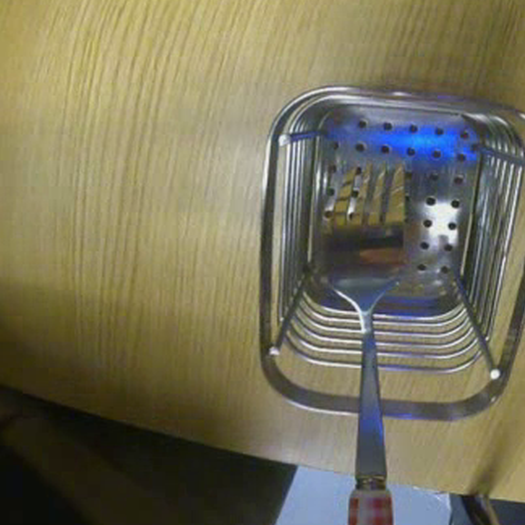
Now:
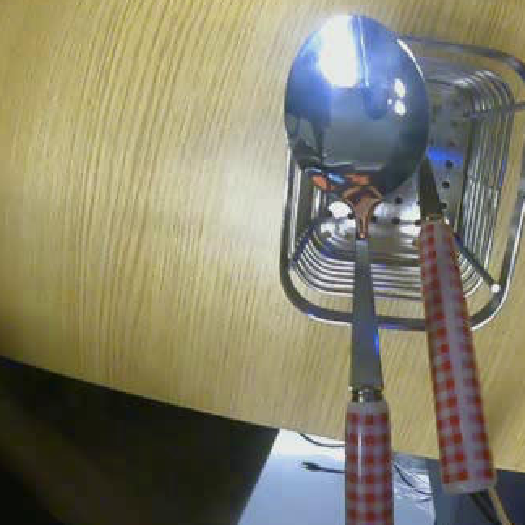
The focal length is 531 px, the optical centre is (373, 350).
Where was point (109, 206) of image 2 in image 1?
[100, 243]
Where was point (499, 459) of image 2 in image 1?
[505, 491]
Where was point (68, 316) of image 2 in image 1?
[69, 350]
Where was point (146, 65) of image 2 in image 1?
[127, 92]
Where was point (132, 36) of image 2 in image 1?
[110, 60]
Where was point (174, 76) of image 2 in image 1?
[156, 105]
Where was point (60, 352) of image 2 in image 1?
[65, 383]
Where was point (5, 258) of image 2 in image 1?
[2, 292]
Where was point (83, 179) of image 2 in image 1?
[72, 214]
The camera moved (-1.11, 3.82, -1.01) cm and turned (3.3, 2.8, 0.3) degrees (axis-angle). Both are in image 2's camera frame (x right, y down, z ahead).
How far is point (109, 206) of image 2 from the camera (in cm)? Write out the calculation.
Same point in image 1: (100, 243)
Lens distortion: too large to triangulate
Depth by eye ≈ 24.1 cm
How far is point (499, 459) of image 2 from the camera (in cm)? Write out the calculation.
Same point in image 1: (505, 491)
Lens distortion: too large to triangulate
Depth by eye ≈ 31.1 cm
